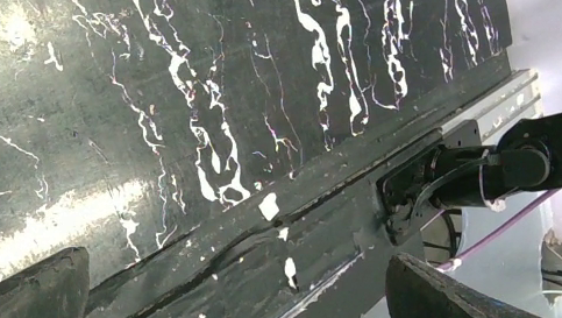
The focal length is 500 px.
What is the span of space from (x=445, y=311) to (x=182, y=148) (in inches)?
9.99

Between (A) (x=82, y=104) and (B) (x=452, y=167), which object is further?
(B) (x=452, y=167)

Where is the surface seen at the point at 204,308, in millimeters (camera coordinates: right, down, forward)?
(-55, 106, 347)

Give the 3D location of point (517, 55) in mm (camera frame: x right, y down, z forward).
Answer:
(326, -142, 736)

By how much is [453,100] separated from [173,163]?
1.243 feet

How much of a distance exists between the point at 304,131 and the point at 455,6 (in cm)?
29.0

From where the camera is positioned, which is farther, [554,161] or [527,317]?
[554,161]

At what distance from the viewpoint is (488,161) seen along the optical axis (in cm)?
47.1

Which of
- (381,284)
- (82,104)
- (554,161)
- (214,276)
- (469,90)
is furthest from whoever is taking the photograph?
(469,90)

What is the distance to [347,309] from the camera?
0.45m

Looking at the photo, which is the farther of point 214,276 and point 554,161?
point 554,161

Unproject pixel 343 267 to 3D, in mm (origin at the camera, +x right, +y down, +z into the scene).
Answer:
(56, 97, 449)

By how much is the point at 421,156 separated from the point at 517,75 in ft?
0.92

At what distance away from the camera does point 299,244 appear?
415 mm

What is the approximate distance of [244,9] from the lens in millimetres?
379

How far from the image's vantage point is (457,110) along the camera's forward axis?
603 millimetres

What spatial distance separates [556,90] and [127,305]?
0.66m

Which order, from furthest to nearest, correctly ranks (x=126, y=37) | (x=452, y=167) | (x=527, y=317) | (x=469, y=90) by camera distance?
(x=469, y=90)
(x=452, y=167)
(x=126, y=37)
(x=527, y=317)

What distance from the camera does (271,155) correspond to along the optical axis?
1.291 feet

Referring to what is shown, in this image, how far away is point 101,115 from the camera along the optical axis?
0.30 metres

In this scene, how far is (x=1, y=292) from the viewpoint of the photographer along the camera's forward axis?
10.1 centimetres

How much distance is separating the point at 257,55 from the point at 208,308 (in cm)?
19.0

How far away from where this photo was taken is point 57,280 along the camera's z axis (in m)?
0.12
